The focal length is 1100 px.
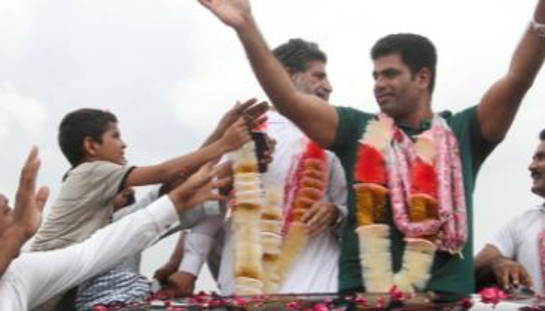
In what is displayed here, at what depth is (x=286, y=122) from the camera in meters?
4.40

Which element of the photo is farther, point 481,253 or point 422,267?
point 481,253

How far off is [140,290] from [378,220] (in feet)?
2.94

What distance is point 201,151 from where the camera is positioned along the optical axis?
4.06m

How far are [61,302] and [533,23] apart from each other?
6.40 ft

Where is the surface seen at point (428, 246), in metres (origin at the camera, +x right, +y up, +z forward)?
(0.52, -0.30, 3.66)

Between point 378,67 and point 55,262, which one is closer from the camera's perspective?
point 55,262

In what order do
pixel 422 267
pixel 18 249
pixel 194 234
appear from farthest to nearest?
pixel 194 234 → pixel 422 267 → pixel 18 249

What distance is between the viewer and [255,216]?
13.3 ft

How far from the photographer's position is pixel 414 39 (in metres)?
4.03

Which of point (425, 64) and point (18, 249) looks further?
point (425, 64)

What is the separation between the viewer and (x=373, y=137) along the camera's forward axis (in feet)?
12.6

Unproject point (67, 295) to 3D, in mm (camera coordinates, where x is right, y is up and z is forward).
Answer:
(-744, -508, 4005)

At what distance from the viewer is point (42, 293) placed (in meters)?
3.38

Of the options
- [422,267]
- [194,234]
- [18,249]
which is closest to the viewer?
[18,249]

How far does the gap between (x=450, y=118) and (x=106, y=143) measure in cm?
141

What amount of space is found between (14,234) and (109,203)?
126 centimetres

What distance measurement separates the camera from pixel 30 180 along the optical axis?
2.98 m

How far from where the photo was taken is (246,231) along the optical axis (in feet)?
13.2

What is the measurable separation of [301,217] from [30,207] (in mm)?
1290

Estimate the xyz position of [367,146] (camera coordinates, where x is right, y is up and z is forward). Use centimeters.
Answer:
(33, 3, 382)

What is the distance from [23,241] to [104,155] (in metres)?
1.52

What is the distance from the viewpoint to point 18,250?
9.71ft
